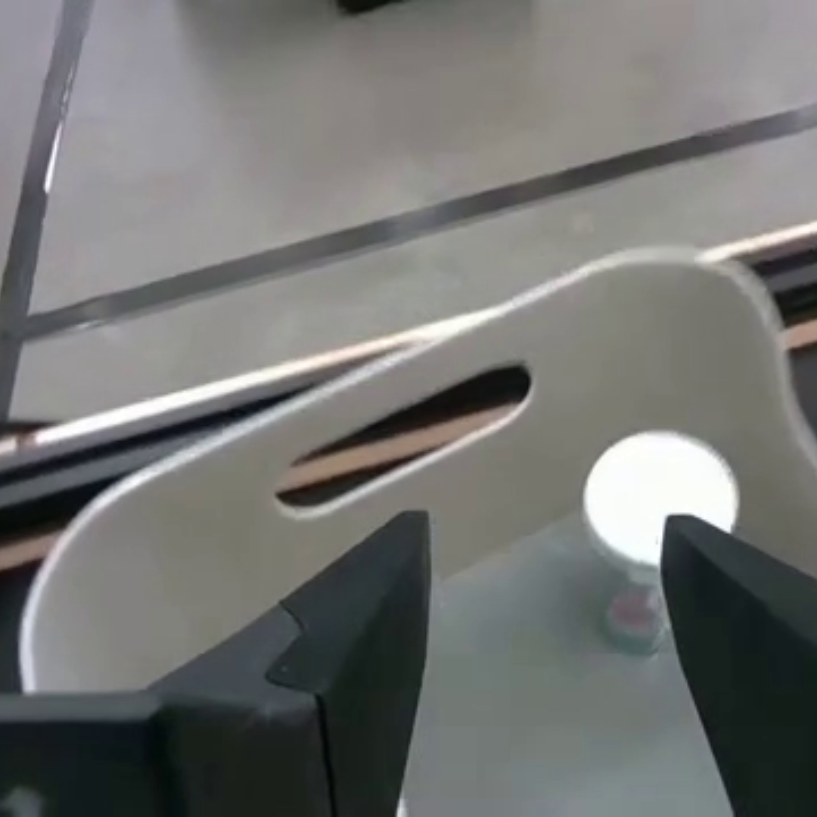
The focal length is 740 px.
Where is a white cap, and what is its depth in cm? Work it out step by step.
Location: (661, 477)
Edge pixels: (590, 530), (722, 460)
Size in pixels = sqrt((722 - 590)**2 + (530 - 460)**2) = 149 px
Actual size ~ 2.8 cm
Depth = focal length * actual size / size in pixels = 740 * 2.8 / 149 = 13.9 cm
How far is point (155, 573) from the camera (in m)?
0.138
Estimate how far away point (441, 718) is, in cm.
17.9
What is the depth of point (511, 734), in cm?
17.5
